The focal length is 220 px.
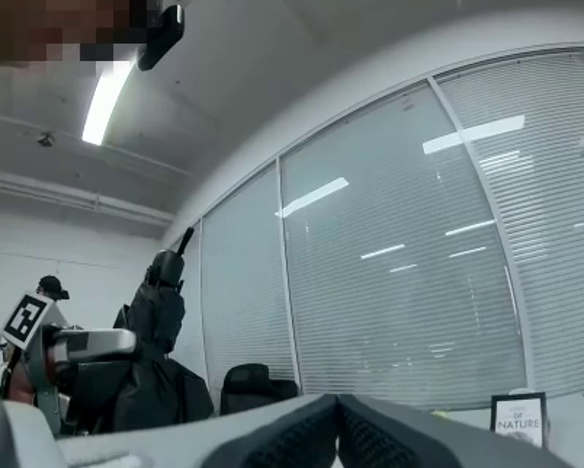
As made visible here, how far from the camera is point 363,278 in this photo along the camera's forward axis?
97.9 cm

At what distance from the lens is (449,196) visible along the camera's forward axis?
81.7cm

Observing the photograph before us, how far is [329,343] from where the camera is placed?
99.8cm

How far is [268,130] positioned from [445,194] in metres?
1.583

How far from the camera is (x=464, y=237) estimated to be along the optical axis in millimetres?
729

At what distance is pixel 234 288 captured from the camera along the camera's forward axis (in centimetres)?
164.1

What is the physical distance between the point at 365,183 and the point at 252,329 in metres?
1.148

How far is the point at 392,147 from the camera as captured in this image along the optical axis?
108.3 centimetres

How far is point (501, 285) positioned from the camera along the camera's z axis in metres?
0.576

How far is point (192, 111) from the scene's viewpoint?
261.8 centimetres

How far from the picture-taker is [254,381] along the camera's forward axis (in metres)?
1.043

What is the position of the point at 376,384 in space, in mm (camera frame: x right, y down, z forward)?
(363, 665, 776)

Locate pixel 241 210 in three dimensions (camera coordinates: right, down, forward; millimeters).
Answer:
(-404, -197, 1841)

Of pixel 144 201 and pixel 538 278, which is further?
pixel 144 201

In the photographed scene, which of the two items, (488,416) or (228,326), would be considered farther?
(228,326)

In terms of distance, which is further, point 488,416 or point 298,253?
point 298,253

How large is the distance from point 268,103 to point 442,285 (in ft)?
7.185

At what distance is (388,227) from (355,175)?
37.8cm

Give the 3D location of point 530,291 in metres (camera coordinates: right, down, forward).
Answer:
(0.860, 0.159, 0.494)

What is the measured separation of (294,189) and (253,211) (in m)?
0.402

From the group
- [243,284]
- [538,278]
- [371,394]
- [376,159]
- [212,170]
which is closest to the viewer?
[538,278]

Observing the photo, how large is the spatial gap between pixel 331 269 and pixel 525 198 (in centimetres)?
95.0

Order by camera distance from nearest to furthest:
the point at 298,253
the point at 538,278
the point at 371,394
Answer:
1. the point at 538,278
2. the point at 371,394
3. the point at 298,253
